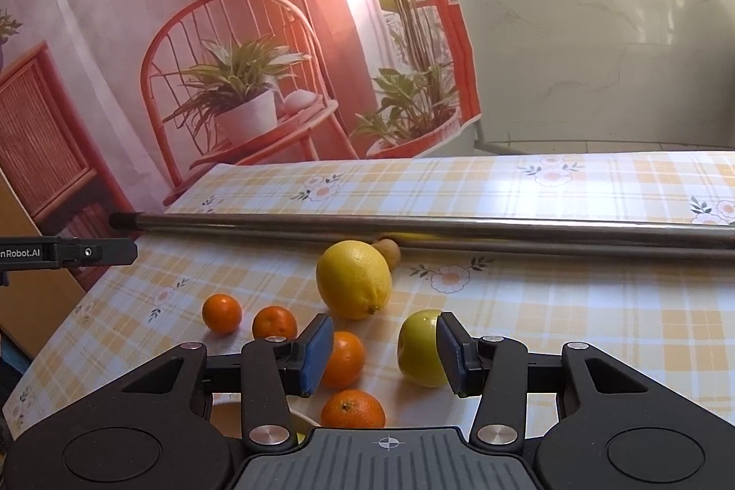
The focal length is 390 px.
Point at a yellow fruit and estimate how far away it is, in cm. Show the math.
Position in the image: (351, 274)
Opposite edges: (341, 242), (366, 317)
Size in the image = √((366 - 341)² + (317 - 242)²) = 79 px
Physical size ≈ 5.8 cm
Depth = focal length · physical size / size in the image = 390 · 5.8 / 79 = 28.6 cm
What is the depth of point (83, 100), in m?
0.54
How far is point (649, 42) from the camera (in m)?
0.93
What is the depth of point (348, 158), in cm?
96.4
